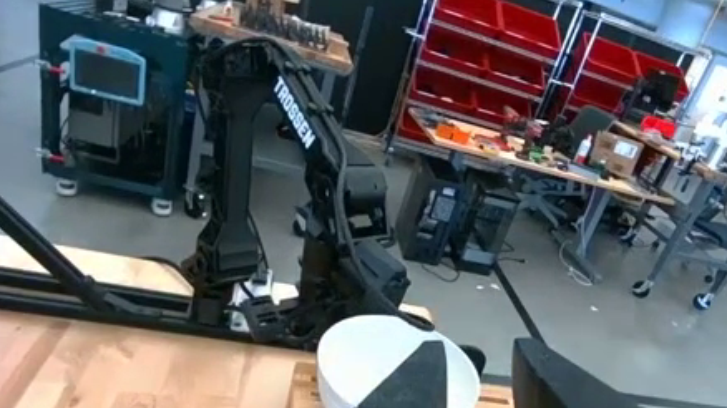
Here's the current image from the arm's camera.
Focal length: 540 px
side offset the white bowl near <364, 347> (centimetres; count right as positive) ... -6.8
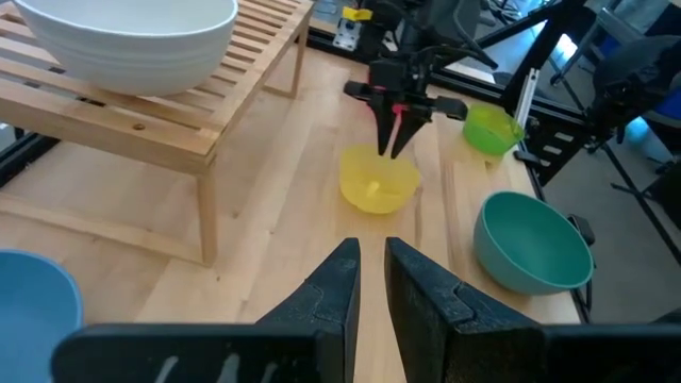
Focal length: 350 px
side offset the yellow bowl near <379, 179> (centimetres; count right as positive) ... 4.4
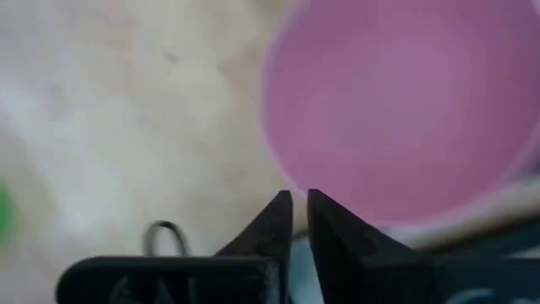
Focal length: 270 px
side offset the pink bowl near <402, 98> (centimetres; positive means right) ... 8.9
